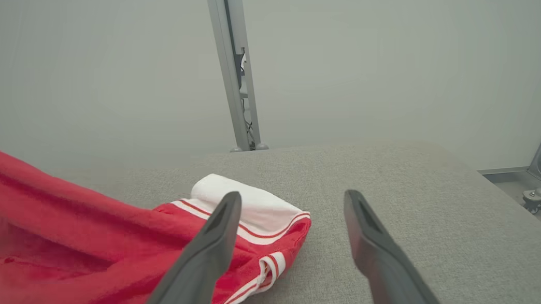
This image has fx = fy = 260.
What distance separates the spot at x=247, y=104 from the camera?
722 mm
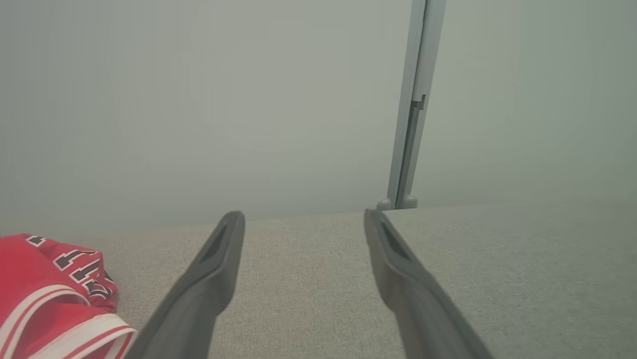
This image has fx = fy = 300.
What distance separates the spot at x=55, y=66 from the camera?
543 mm
